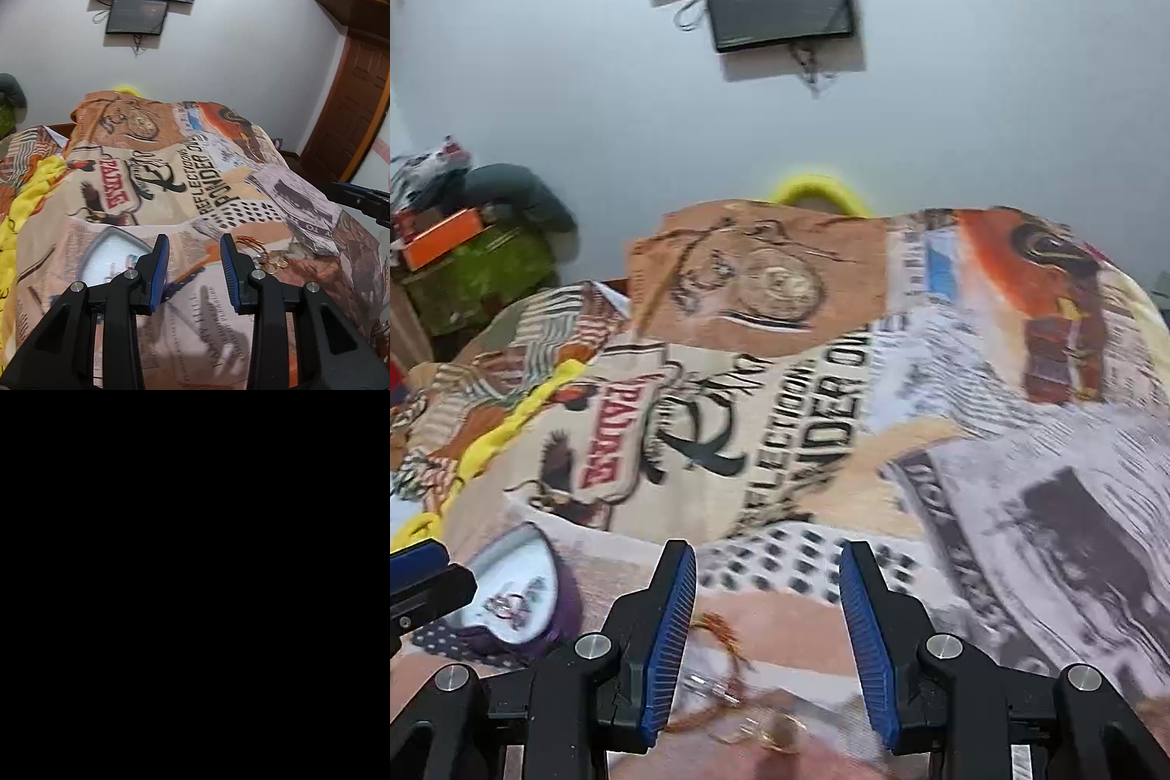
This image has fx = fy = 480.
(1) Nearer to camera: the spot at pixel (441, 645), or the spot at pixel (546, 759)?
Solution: The spot at pixel (546, 759).
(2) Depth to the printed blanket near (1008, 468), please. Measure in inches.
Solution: 12.0 in.
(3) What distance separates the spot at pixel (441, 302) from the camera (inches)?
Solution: 54.8 in.
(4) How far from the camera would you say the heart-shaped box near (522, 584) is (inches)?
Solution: 10.4 in.
